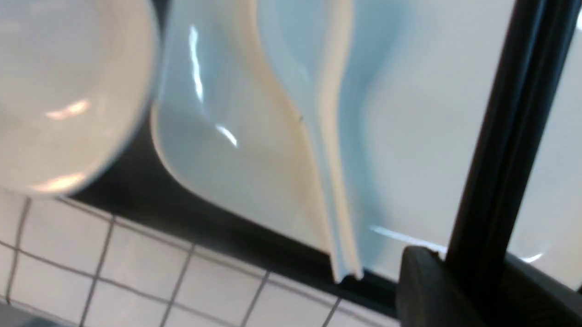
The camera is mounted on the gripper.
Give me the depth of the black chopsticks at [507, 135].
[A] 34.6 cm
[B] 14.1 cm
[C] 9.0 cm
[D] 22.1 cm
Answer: C
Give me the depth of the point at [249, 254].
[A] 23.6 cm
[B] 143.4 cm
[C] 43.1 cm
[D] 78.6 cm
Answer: A
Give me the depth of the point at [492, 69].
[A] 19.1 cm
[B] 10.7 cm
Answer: A
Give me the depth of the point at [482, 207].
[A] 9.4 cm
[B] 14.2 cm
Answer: A
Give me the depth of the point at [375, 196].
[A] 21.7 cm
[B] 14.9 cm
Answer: A
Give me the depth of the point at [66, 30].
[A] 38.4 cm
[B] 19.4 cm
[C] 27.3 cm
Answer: B
